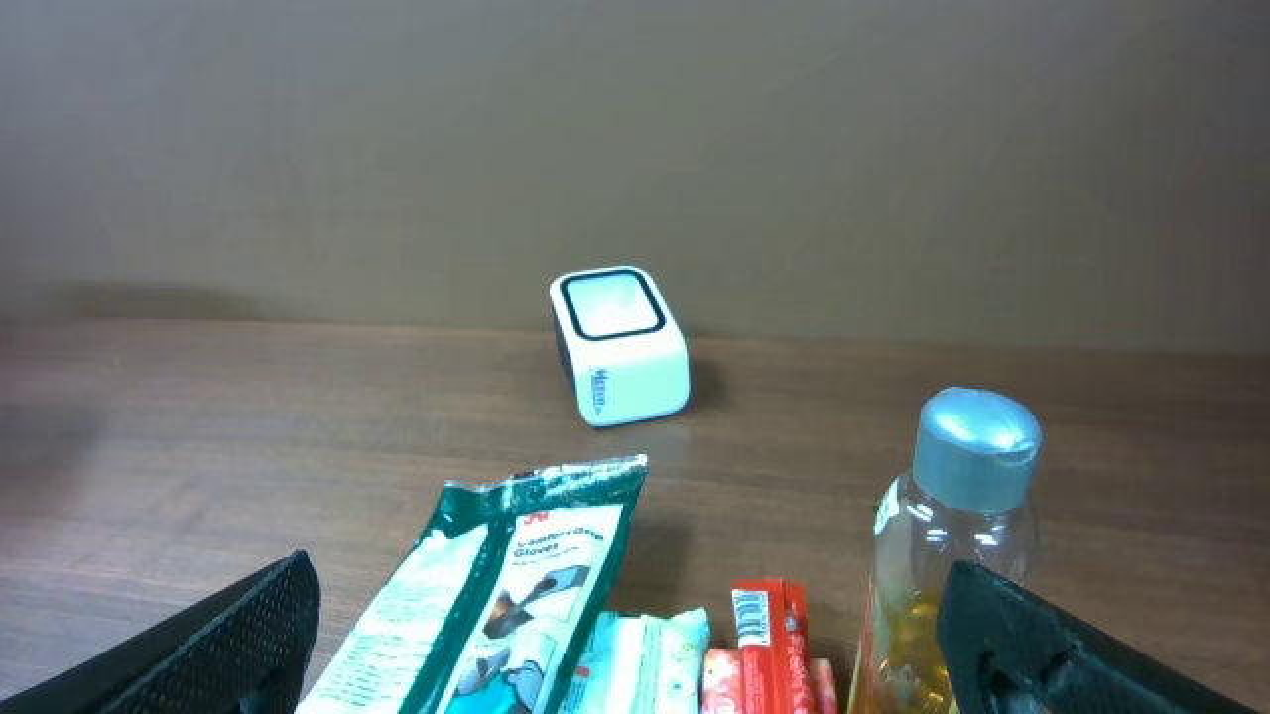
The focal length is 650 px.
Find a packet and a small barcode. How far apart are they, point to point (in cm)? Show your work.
Packet: at (465, 641), depth ~ 29.2 cm
Small barcode: at (747, 601), depth ~ 28.7 cm
Offset in the image plane ~ 12.9 cm
Depth offset = 29.2 - 28.7 = 0.5 cm
Straight-line distance = sqrt(offset in the image plane**2 + depth offset**2) = sqrt(12.9**2 + 0.5**2) = 12.9 cm
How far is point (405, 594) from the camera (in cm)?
33.2
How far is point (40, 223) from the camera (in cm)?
73.6
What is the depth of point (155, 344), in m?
0.684
